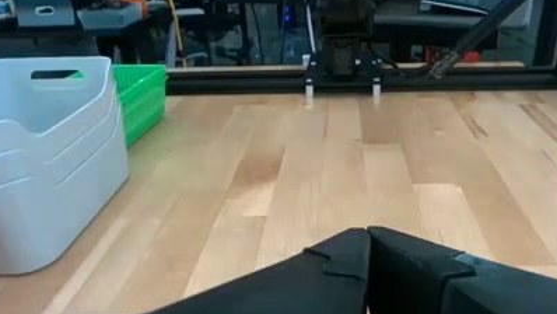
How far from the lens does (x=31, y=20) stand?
1757 mm

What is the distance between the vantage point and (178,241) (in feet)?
1.308

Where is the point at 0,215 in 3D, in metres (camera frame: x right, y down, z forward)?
(-0.193, 0.041, 0.335)

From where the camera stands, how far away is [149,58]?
214.3cm

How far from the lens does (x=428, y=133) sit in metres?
0.571

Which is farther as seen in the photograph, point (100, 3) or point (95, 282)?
point (100, 3)

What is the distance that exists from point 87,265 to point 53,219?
0.045 m

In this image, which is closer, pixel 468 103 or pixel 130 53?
pixel 468 103

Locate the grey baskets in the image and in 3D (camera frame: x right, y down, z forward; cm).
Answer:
[0,159], at (-18.7, 0.2, 32.6)

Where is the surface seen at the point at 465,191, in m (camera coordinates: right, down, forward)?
(0.189, 0.034, 0.439)

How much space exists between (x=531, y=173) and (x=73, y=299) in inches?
17.53

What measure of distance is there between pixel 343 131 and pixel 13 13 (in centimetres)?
170.6

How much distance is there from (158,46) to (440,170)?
1.984 m

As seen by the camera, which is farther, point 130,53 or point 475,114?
point 130,53

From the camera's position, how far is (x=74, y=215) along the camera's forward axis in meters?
0.402

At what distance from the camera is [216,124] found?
0.647 m

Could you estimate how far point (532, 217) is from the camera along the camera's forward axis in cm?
38.7

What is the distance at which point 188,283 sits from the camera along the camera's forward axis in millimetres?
347
